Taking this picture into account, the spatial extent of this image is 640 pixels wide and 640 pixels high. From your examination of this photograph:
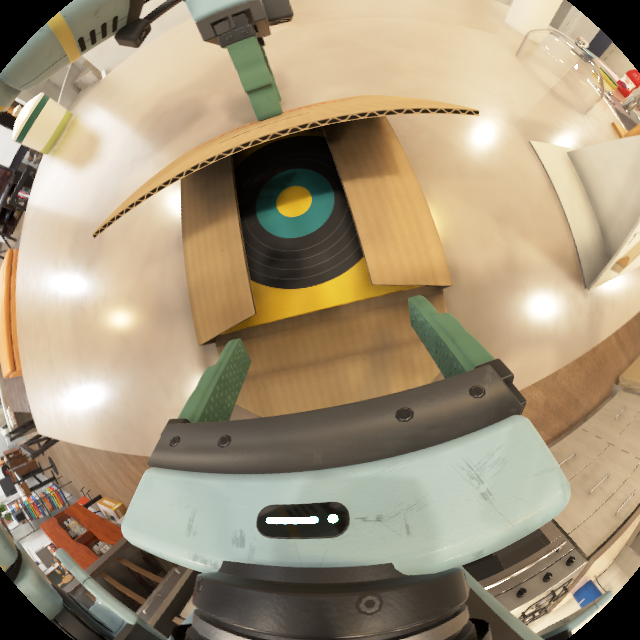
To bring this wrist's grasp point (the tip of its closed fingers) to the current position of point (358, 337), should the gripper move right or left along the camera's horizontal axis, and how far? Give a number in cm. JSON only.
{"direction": "right", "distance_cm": 2.7}

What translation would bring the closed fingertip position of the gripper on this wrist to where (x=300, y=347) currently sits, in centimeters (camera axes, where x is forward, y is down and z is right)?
(4.0, 1.4, -1.9)

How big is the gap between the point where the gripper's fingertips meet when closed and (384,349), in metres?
0.060

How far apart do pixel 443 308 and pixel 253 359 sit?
162 mm

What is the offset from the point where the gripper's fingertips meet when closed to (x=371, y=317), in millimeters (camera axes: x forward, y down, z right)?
(33, -9, 37)

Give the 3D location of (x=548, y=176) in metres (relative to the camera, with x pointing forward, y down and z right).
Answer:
(0.159, -0.169, 0.269)

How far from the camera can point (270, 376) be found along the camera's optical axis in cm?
19.6

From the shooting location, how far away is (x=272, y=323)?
0.640ft

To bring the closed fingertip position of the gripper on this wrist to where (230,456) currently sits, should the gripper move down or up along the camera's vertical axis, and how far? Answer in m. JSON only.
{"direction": "down", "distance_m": 0.029}

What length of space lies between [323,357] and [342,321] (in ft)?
0.105

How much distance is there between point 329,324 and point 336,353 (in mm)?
23

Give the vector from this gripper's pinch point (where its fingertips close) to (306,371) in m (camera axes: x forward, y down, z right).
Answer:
(0.040, 0.034, -0.014)

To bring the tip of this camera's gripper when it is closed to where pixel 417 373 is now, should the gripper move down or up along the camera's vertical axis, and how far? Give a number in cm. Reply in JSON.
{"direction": "down", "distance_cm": 3.5}

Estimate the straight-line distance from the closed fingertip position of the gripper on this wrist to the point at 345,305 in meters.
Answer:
0.044

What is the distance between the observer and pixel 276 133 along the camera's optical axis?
0.072 m

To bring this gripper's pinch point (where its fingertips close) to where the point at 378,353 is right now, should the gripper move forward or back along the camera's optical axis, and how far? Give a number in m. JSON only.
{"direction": "forward", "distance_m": 0.033}

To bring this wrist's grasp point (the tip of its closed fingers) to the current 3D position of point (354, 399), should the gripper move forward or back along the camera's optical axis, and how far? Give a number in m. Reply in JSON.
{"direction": "forward", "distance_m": 0.035}

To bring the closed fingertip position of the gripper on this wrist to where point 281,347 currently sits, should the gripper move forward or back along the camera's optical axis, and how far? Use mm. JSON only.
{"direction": "forward", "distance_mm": 42}

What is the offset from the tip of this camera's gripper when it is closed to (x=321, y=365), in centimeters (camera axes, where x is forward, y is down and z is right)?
(3.8, 2.9, -0.2)

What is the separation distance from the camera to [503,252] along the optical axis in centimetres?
17.3
